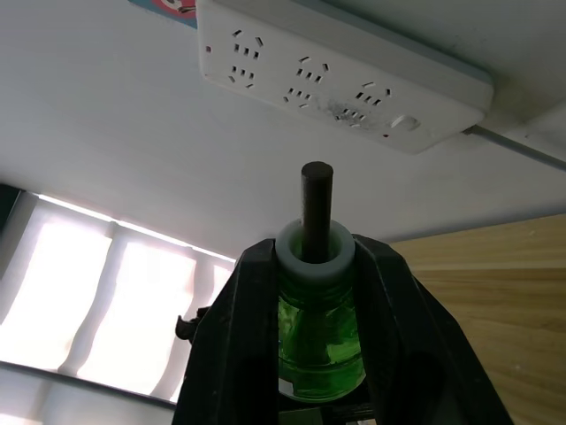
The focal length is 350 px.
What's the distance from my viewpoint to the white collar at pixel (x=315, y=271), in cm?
8.1 centimetres
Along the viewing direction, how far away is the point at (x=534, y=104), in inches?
8.8 inches
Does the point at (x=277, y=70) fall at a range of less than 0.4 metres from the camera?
yes
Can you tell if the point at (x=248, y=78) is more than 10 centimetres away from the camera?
yes
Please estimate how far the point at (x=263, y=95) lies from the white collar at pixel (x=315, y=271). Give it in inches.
7.4 inches
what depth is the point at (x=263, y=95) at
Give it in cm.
24.2 centimetres
